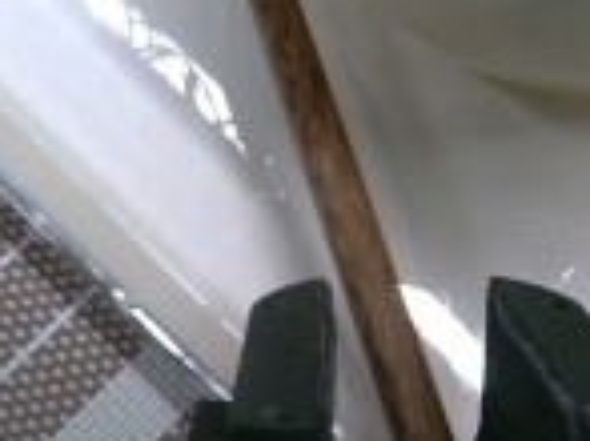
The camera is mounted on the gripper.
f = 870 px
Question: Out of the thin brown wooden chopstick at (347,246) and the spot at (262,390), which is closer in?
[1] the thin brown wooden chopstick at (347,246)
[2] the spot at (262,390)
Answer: 2

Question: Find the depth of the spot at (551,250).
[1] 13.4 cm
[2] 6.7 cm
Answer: 1

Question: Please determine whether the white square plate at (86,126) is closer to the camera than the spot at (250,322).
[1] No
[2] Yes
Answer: 1

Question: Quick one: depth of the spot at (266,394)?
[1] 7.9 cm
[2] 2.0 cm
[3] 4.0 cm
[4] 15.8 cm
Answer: 1

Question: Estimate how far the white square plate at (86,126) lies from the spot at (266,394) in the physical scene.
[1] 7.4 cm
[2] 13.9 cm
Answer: 1

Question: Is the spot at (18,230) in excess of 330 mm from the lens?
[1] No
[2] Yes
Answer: 1

